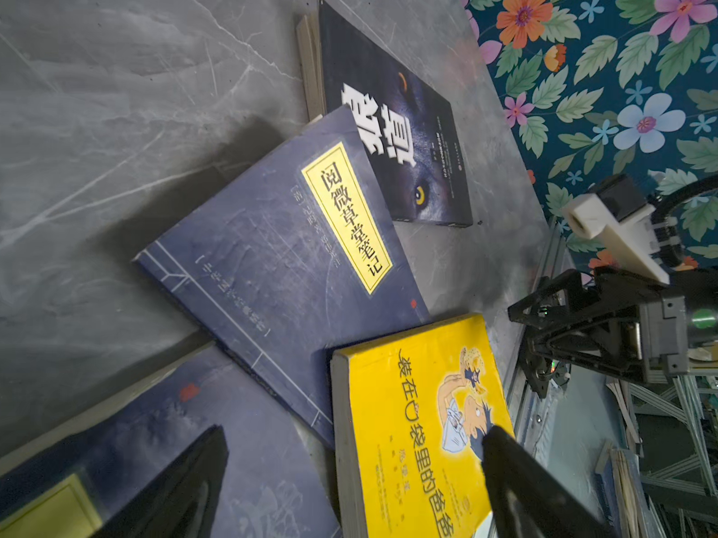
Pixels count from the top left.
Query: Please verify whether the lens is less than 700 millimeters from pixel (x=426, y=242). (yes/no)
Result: yes
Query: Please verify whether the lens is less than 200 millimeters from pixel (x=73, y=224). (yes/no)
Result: yes
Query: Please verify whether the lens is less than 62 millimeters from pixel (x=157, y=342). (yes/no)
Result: no
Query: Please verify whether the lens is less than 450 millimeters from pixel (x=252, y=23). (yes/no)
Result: yes
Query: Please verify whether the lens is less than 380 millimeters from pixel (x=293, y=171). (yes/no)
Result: yes
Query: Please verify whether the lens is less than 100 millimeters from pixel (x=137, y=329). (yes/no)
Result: no
